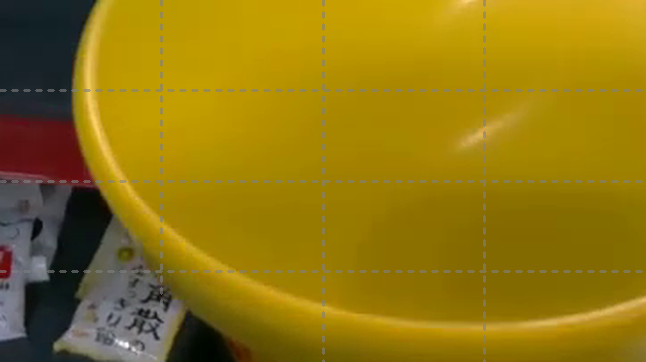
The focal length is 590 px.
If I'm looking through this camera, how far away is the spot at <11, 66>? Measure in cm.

38.5 centimetres.

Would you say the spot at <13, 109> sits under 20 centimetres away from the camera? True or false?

False.

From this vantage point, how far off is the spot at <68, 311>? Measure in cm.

72.8 centimetres.

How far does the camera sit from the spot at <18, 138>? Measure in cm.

35.9 centimetres.

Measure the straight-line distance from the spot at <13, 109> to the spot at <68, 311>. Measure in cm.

44.3 centimetres.

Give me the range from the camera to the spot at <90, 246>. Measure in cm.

78.6 centimetres.

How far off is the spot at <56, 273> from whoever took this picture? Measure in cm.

76.0 centimetres.

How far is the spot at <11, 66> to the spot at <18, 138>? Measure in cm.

5.6 centimetres.

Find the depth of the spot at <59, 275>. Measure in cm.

75.8 centimetres.

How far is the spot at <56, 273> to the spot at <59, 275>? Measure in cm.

0.6 centimetres.

